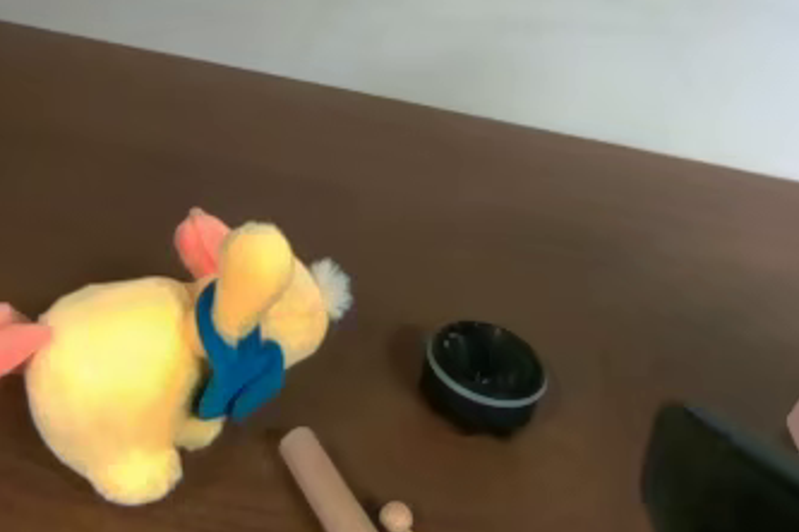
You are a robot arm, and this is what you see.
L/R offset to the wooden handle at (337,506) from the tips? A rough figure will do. Right by 19 mm.
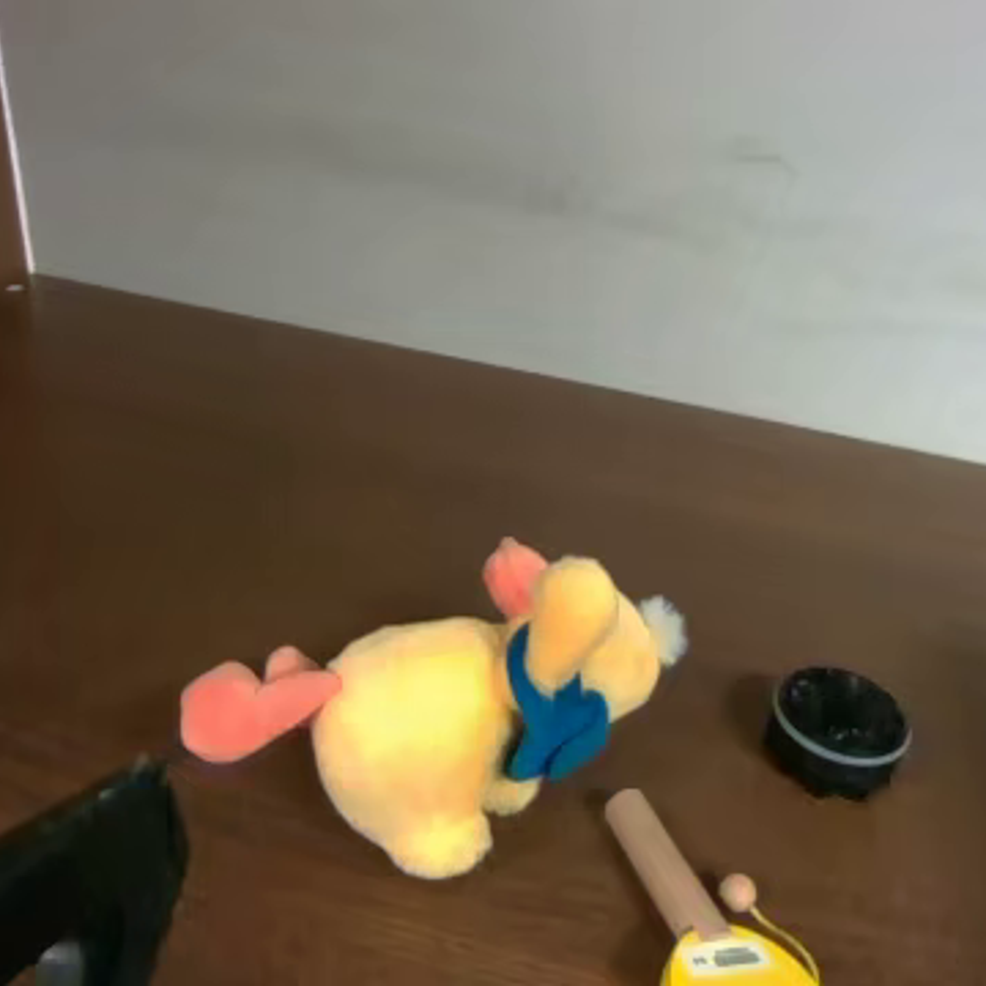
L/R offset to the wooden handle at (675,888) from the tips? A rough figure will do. Right by 21 mm.
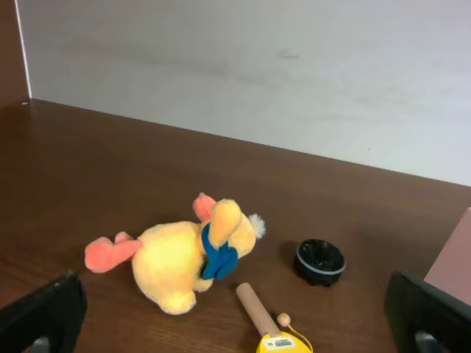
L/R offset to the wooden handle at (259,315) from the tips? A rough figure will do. Right by 19 mm.
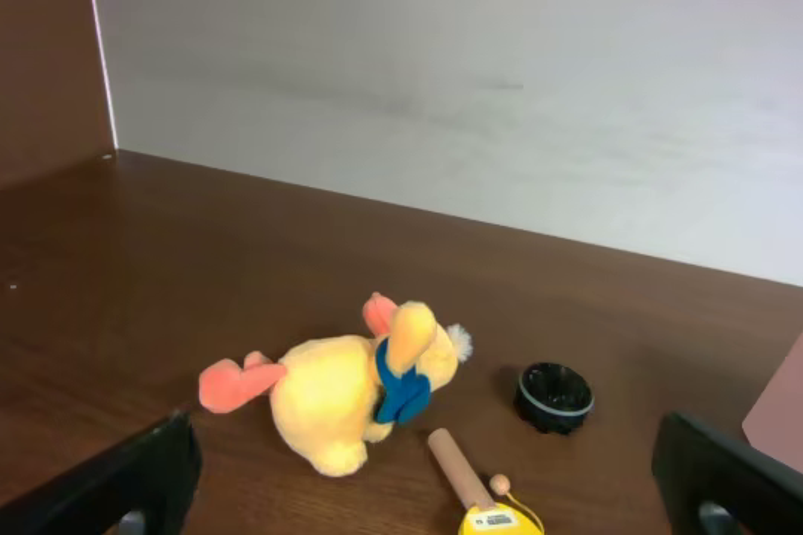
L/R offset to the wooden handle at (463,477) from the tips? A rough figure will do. Right by 19 mm.
